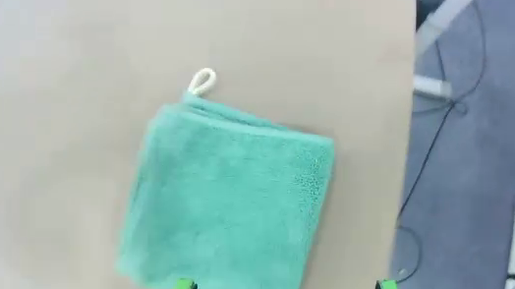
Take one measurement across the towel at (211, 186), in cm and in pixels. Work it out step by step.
Physical size ~ 17.4 cm
Endpoints: (138, 166), (319, 217)
Apparent size = sqrt((319 - 138)**2 + (217 - 166)**2) = 188 px
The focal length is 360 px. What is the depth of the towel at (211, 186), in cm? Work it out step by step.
Distance = focal length * physical size / apparent size = 360 * 17.4 / 188 = 33.3 cm
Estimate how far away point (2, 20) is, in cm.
33.5
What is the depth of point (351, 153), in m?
0.352
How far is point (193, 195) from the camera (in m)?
0.313
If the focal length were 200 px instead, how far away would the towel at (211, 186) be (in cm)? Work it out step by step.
Distance = focal length * physical size / apparent size = 200 * 17.4 / 188 = 18.5 cm
